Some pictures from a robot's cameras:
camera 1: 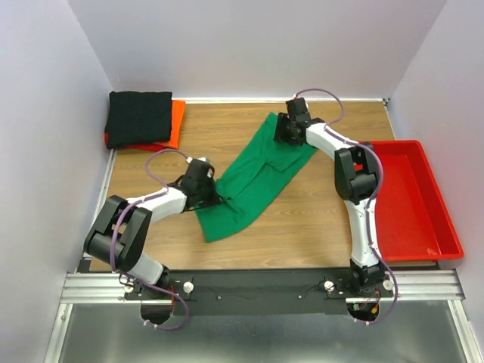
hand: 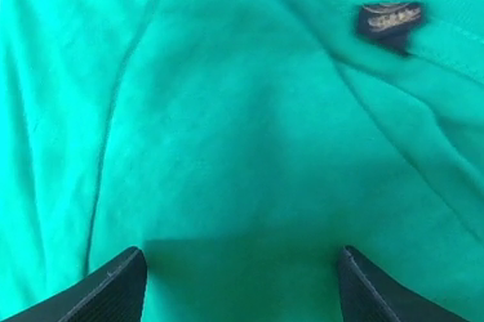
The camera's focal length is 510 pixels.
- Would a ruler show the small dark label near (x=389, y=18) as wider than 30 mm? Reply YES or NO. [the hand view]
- NO
